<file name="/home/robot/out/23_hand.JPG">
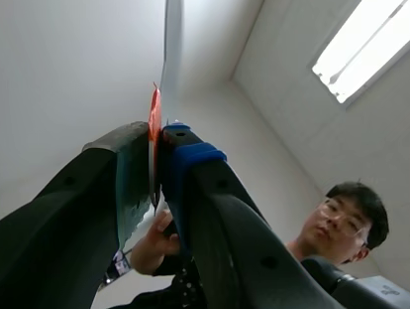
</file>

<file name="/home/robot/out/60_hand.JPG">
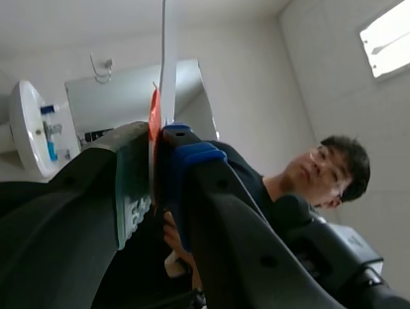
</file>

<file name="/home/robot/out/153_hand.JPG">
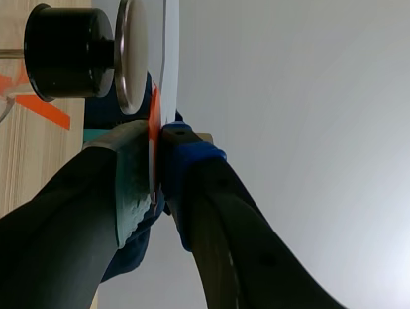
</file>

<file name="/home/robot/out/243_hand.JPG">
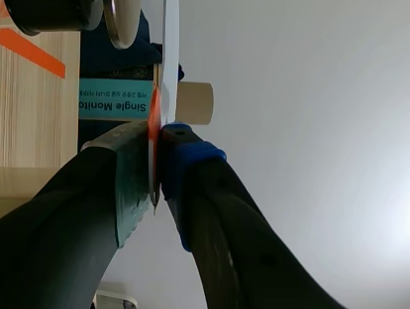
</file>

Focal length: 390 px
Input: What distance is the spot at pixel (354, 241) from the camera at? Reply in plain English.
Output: Estimated at 1.82 m.
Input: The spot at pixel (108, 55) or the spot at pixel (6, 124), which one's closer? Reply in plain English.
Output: The spot at pixel (6, 124) is the nearer one.
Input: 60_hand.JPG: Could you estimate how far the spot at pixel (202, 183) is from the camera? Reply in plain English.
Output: Around 0.09 m.
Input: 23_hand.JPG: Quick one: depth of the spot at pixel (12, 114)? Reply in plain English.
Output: The depth is 1.79 m.
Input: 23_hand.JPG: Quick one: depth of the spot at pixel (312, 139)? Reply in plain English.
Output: It's 2.53 m away.
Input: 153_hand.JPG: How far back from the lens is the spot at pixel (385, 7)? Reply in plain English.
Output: The spot at pixel (385, 7) sits about 1.01 m away.
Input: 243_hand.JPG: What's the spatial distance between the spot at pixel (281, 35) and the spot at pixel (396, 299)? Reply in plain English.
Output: That's roughly 1.85 m.
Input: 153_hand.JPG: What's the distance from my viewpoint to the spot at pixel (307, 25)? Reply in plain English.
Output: That's 1.04 m.
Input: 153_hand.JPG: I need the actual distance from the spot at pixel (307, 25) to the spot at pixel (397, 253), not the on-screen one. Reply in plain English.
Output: About 1.03 m apart.
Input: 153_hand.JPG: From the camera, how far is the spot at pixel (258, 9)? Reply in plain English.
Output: 1.01 m.
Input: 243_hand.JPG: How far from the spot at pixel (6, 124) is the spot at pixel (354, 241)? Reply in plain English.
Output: That's roughly 1.75 m.
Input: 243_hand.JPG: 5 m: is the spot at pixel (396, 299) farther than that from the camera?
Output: no
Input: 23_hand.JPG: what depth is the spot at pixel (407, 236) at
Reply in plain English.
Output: The camera is 2.28 m from the spot at pixel (407, 236).
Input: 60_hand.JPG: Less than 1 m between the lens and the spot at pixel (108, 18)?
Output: no
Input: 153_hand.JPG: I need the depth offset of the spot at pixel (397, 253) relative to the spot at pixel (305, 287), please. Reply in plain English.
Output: Approximately 1.51 m.
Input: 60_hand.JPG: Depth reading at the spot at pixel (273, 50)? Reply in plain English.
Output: About 2.84 m from the camera.
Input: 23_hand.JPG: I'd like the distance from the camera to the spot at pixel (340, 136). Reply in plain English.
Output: Depth: 2.27 m.
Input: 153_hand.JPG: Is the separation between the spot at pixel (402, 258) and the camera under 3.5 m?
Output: yes
